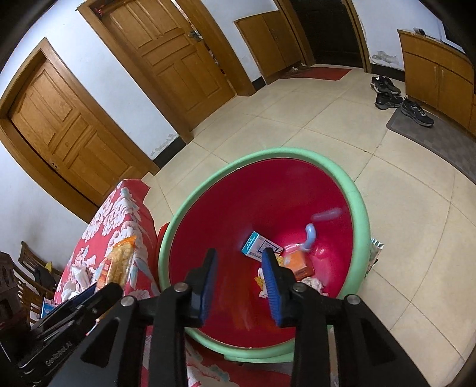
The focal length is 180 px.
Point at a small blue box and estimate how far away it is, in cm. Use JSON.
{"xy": [259, 246], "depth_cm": 35.6}
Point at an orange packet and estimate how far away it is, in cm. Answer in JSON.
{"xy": [299, 265], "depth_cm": 32.1}
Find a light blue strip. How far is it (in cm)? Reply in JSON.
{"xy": [311, 235], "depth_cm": 33.0}
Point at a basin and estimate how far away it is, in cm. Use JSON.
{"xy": [355, 193], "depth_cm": 12.8}
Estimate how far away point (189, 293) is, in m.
0.078
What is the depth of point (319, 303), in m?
0.067
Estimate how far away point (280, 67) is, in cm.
168.9
